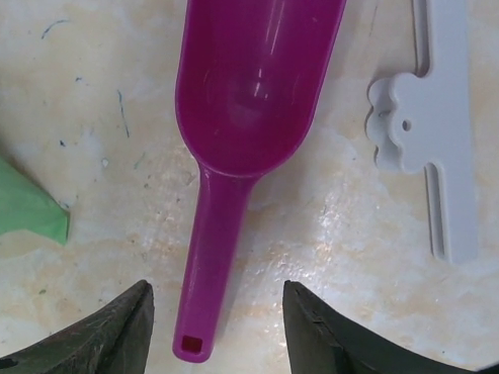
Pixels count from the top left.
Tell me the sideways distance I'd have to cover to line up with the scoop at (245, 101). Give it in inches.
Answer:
0.4 in right
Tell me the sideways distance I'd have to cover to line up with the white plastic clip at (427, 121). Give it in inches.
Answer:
3.8 in right
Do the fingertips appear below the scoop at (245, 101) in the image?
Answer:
yes
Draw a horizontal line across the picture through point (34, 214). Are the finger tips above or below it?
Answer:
below
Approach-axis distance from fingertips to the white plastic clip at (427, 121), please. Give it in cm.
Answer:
7.7 cm
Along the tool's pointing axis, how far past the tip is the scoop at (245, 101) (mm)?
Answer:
82 mm
